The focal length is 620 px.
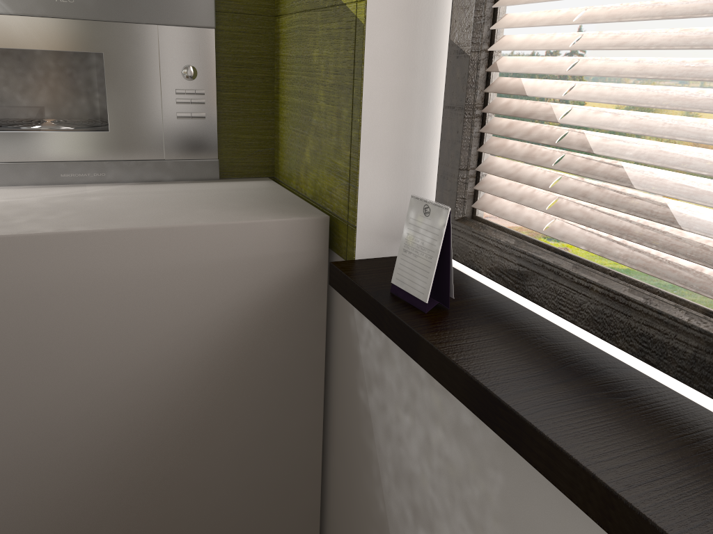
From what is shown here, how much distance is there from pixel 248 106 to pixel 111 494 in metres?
0.98

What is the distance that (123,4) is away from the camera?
1.42m

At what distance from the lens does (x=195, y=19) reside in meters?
1.49

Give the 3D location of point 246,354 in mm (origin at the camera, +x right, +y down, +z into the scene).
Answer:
(-235, 187, 1314)

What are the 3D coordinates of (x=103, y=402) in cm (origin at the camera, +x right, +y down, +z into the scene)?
(-50, 27, 122)

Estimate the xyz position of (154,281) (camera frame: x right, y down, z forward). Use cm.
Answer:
(-39, 3, 119)

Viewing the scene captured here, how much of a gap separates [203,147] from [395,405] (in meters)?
0.86

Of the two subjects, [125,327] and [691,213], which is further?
[125,327]

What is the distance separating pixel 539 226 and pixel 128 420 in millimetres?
884

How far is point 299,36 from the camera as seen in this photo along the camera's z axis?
1.42 m

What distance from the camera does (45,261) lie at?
110 centimetres

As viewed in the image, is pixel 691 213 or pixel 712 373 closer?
pixel 712 373

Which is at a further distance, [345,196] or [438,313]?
[345,196]

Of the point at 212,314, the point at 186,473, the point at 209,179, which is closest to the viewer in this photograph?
the point at 212,314

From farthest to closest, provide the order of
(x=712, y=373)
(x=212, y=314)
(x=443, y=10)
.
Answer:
(x=212, y=314) → (x=443, y=10) → (x=712, y=373)

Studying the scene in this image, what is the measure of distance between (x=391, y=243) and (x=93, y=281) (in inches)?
22.7

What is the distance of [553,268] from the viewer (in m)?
0.94

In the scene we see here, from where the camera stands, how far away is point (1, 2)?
4.34ft

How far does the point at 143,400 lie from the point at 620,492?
0.96 metres

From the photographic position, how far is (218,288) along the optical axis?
1243mm

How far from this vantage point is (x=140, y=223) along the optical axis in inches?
46.0

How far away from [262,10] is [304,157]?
42cm

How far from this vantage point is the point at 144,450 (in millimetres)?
1285
